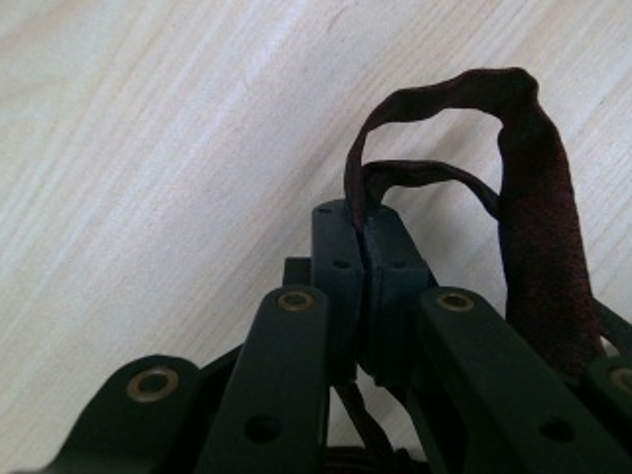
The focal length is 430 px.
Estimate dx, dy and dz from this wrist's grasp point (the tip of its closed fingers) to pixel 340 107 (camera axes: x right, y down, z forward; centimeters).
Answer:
(-0.4, -3.9, 1.1)

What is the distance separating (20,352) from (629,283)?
17.5cm

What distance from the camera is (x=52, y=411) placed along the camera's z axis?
0.127 meters

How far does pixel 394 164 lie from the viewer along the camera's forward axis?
0.103 m

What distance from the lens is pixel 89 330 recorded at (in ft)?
0.416

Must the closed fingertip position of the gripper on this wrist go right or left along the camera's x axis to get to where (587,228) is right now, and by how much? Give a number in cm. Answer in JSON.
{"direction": "right", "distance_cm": 6.3}

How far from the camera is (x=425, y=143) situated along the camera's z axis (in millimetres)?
114

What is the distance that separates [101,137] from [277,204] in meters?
0.057

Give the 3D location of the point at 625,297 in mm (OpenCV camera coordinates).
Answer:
(84, 16, 114)

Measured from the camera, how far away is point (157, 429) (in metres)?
0.053

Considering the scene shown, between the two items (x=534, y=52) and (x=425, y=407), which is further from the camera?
(x=534, y=52)

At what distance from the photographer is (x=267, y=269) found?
123 mm

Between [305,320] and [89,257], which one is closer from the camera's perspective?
[305,320]

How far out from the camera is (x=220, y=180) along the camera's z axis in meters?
0.124

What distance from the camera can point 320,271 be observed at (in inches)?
3.35

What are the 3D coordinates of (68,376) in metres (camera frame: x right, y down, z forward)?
(-0.073, 0.041, 0.127)

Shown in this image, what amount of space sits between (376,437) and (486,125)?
8.2 centimetres

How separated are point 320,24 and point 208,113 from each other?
0.041m

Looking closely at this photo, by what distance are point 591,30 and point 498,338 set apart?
10.1 cm

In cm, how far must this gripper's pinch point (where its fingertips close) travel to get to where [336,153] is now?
2.8

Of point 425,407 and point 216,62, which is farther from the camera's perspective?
point 216,62

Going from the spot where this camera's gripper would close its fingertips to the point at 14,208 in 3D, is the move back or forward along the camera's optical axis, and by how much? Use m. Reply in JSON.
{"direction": "forward", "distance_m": 0.018}

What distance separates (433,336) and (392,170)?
0.046 meters

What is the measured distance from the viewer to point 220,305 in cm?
12.3

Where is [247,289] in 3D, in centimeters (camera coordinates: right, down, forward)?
(-1.9, 1.5, 12.3)
